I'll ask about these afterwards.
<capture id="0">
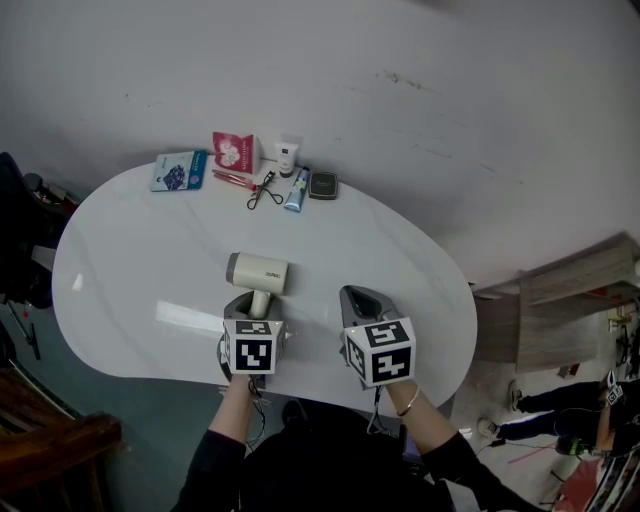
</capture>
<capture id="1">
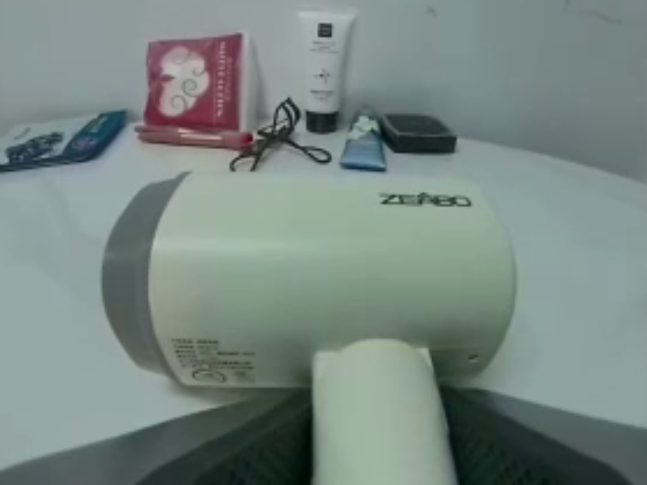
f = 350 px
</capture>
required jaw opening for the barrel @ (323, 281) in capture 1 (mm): 54
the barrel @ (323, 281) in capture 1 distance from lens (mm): 94
